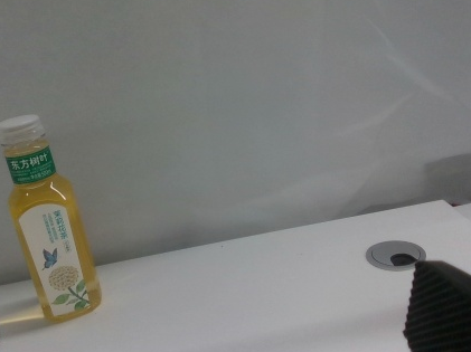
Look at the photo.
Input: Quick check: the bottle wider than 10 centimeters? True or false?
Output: false
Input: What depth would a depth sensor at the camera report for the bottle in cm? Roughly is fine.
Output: The scene depth at the bottle is 48 centimeters.
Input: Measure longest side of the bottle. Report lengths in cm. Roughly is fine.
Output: The length of the bottle is about 21 centimeters.
